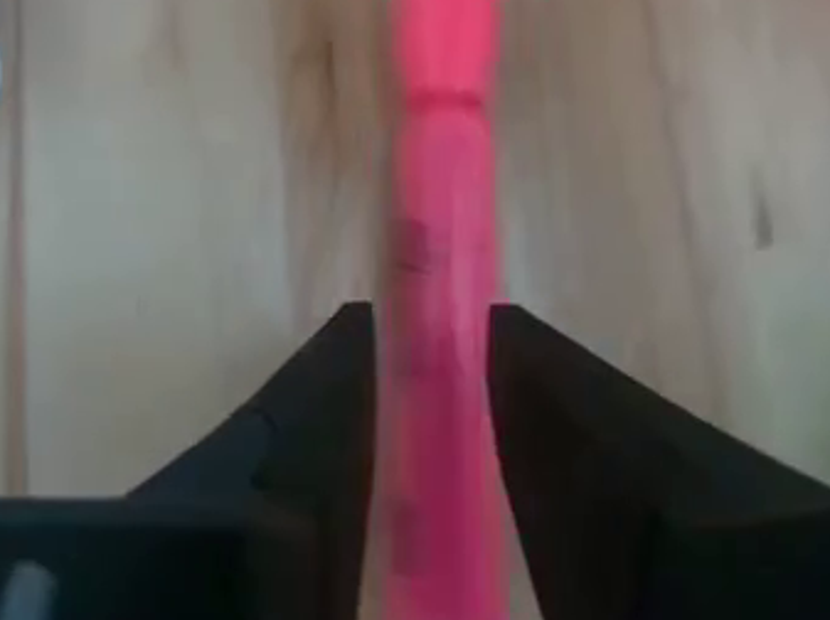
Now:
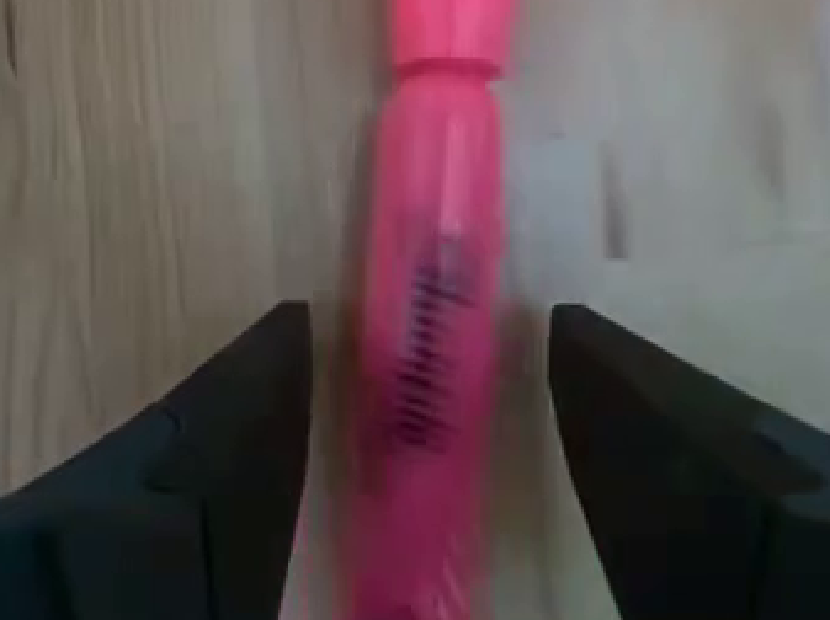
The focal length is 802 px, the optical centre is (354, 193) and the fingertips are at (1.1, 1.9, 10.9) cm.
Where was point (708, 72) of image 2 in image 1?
[820, 113]
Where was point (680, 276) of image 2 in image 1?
[810, 258]
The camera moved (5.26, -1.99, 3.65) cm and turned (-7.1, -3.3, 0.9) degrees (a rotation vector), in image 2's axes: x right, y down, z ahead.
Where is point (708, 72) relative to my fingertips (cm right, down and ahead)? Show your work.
Same point in image 1: (820, 113)
Lens distortion: small
With the camera's turn undone = (820, 113) rotated by (7.1, 3.3, -0.9) degrees = (893, -2)
Disparity in x = 893 - 708 = 185 px
Pixels from centre = 893 - 354 = 539 px
Depth = (focal length · move right - pixels from centre · move ahead) / disparity = (802 · 5.26 - 539 · 3.65) / 185 = (4218.52 - 1967.35) / 185 = 2251.17 / 185 = 12.2 cm
Right of the camera = (x - centre x) · depth / focal length = (708 - 354) · 12.2 / 802 = 5.4 cm
Down from the camera = (y - centre y) · depth / focal length = (72 - 193) · 12.2 / 802 = -1.8 cm
Offset = (right, down, depth) - fingertips = (5.4, -1.8, 12.2) - (1.1, 1.9, 10.9) = (4.3, -3.7, 1.3) cm
Would closing now pinch that exact spot? no
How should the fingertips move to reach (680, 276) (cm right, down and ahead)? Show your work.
Same point in image 1: (810, 258)
Lens distortion: small
With the camera's turn undone = (810, 258) rotated by (7.1, 3.3, -0.9) degrees = (873, 151)
Disparity in x = 873 - 680 = 193 px
Pixels from centre = 873 - 354 = 519 px
Depth = (focal length · move right - pixels from centre · move ahead) / disparity = (802 · 5.26 - 519 · 3.65) / 193 = (4218.52 - 1894.35) / 193 = 2324.17 / 193 = 12.0 cm
Right of the camera = (x - centre x) · depth / focal length = (680 - 354) · 12.0 / 802 = 4.9 cm
Down from the camera = (y - centre y) · depth / focal length = (276 - 193) · 12.0 / 802 = 1.2 cm
Offset = (right, down, depth) - fingertips = (4.9, 1.2, 12.0) - (1.1, 1.9, 10.9) = (3.8, -0.7, 1.1) cm
Would closing now pinch that exact spot? maybe
